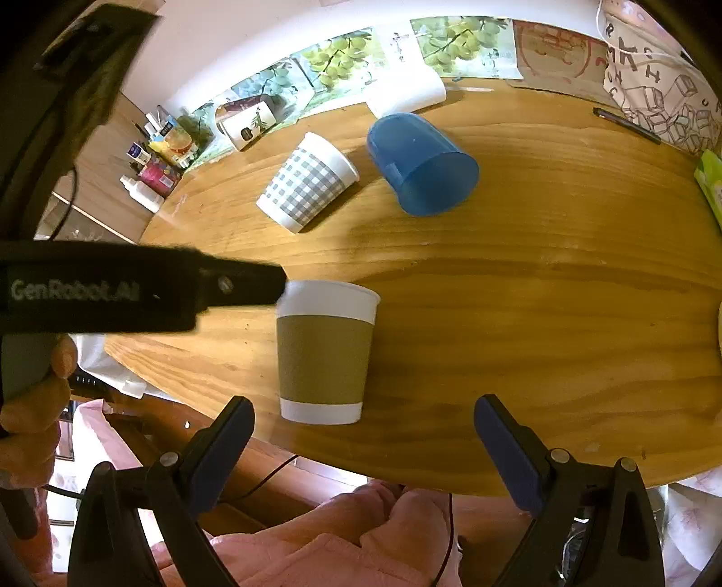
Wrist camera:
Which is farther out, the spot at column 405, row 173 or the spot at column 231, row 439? spot at column 405, row 173
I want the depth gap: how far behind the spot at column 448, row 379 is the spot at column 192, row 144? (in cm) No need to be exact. 26
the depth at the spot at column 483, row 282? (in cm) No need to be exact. 20
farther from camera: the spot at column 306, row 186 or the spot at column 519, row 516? spot at column 519, row 516
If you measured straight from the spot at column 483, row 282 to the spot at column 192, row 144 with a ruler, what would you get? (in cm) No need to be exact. 67
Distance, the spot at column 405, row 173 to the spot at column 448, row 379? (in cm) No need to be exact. 15
